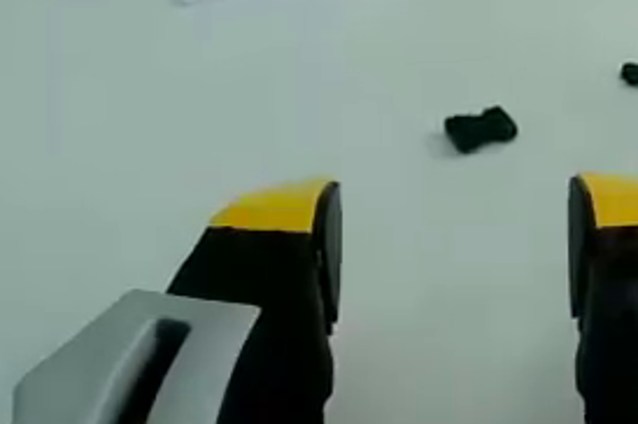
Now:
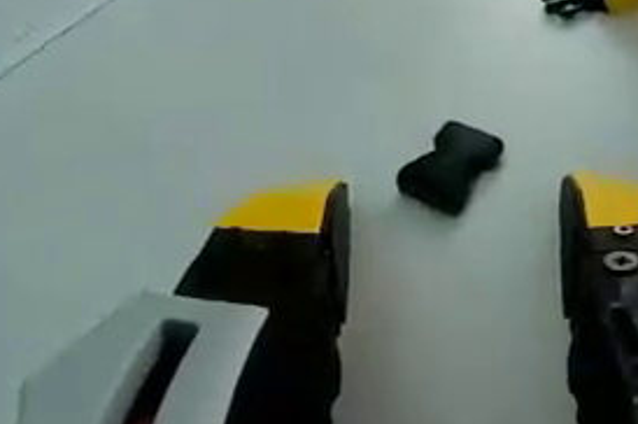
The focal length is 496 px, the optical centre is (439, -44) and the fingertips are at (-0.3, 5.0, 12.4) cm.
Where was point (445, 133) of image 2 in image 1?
[491, 111]
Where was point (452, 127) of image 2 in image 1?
[496, 110]
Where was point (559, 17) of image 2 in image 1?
[628, 84]
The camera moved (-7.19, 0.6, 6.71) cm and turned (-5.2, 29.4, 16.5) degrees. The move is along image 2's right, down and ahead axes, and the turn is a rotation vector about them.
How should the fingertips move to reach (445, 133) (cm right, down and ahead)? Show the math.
Same point in image 1: (491, 111)
Lens distortion: small
With the camera's turn undone = (491, 111) rotated by (5.2, -29.4, -16.5) degrees = (269, 86)
Disparity in x = 269 - 445 = -176 px
Pixels from centre = 269 - 439 = -170 px
Depth = (focal length × move right - pixels from centre × move ahead) / disparity = (496 × (-7.19) - (-170) × 6.71) / (-176) = (-3566.24 - (-1140.7)) / (-176) = -2425.54 / (-176) = 13.8 cm
Right of the camera ≈ 0.2 cm
Down from the camera ≈ 5.2 cm
Offset = (right, down, depth) - fingertips = (0.2, 5.2, 13.8) - (-0.3, 5.0, 12.4) = (0.5, 0.2, 1.4) cm
Between the fingers? maybe
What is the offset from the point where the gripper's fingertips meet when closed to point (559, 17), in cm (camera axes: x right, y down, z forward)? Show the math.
Same point in image 1: (628, 84)
Lens distortion: too large to triangulate
Depth ≈ 21.6 cm
Right of the camera ≈ 5.4 cm
Down from the camera ≈ 2.7 cm
Offset = (right, down, depth) - fingertips = (5.4, 2.7, 21.6) - (-0.3, 5.0, 12.4) = (5.7, -2.3, 9.2) cm
Between the fingers? no
